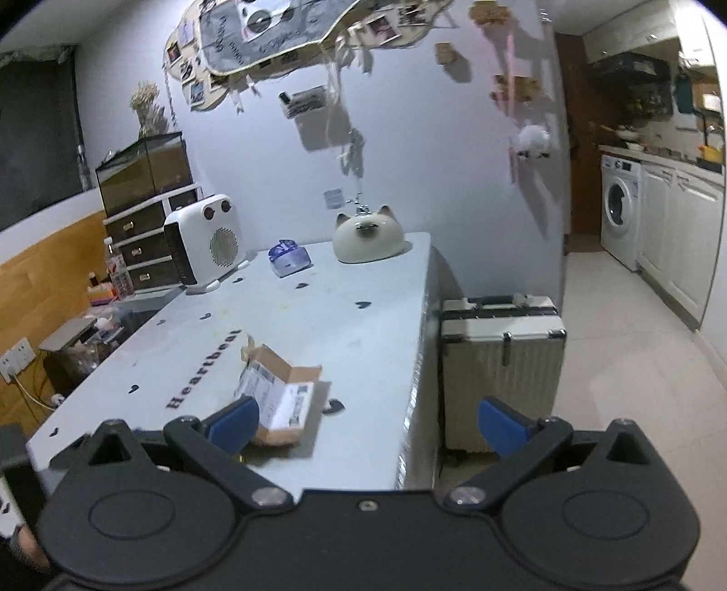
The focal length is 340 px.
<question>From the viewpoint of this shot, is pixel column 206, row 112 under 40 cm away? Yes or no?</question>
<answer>No.</answer>
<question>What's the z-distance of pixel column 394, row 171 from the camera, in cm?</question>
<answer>88.9 cm.</answer>
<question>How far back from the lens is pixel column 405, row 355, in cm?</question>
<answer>47.0 cm.</answer>
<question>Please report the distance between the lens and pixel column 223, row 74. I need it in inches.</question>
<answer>30.6 in.</answer>
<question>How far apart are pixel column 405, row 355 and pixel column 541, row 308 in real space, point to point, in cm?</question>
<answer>60.6 cm.</answer>
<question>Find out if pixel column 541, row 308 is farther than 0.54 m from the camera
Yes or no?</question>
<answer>Yes.</answer>
